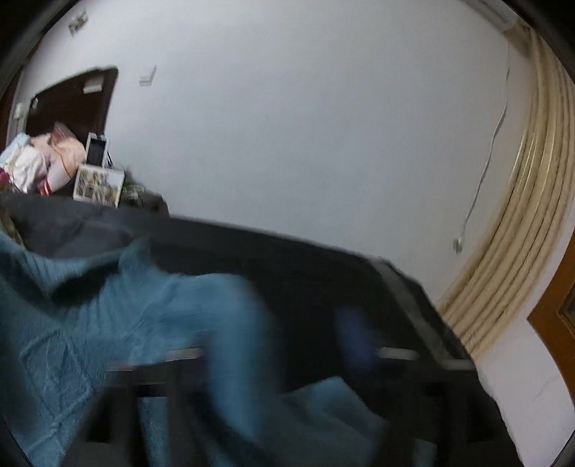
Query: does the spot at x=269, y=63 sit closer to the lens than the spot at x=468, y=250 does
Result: Yep.
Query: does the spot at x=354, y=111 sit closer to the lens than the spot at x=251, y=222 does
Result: Yep.
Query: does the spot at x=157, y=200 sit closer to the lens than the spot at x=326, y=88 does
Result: Nope.
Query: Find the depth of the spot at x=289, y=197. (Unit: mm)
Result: About 832 mm.
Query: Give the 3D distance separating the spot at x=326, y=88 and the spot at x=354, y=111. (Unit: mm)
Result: About 132 mm.
